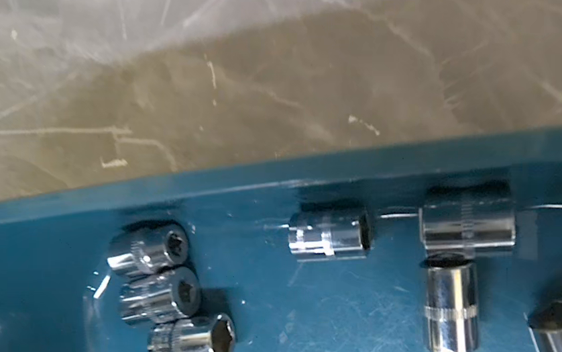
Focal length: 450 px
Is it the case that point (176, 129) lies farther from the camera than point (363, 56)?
yep
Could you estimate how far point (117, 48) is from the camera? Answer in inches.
7.6
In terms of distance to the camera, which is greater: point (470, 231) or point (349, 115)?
point (349, 115)
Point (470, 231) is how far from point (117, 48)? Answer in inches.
5.9
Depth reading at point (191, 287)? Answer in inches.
6.8
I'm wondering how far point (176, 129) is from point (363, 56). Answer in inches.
3.0
